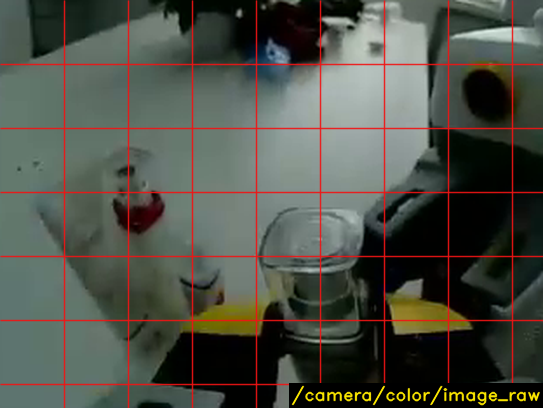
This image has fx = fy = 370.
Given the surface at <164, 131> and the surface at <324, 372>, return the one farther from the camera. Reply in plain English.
I think the surface at <164, 131>.
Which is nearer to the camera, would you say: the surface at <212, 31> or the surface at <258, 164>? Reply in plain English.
Going with the surface at <258, 164>.
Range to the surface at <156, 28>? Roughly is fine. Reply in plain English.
The surface at <156, 28> sits about 1207 mm away.
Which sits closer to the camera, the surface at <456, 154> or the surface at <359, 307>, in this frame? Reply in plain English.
Going with the surface at <359, 307>.
